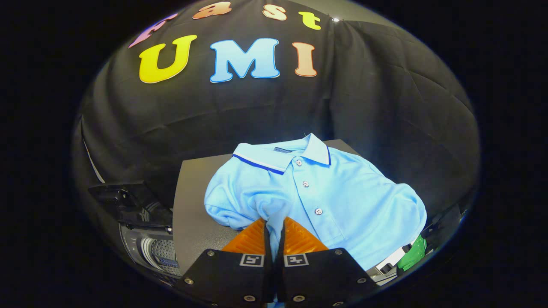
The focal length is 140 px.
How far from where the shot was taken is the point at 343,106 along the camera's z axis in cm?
80.4

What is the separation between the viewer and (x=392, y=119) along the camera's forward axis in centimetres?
60.4

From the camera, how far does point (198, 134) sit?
0.629 metres

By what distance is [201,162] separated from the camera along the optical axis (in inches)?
9.73

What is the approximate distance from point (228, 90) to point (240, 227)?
67.5 cm

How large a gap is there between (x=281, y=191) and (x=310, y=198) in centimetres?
3.8

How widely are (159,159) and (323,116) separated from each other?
3.551 feet

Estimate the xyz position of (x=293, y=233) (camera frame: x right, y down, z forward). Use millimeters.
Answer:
(14, 73, 104)

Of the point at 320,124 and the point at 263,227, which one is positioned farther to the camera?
the point at 320,124

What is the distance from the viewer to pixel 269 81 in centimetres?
62.4

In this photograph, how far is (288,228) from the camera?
11.4cm

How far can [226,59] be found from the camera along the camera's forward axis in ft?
1.528

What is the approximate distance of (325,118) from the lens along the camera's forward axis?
36.11 inches

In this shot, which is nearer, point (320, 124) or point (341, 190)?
point (341, 190)

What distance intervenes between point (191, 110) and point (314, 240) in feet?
2.373

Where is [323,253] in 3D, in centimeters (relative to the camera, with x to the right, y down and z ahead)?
(3.0, 6.8, 6.7)

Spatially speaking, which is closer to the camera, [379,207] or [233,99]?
[379,207]
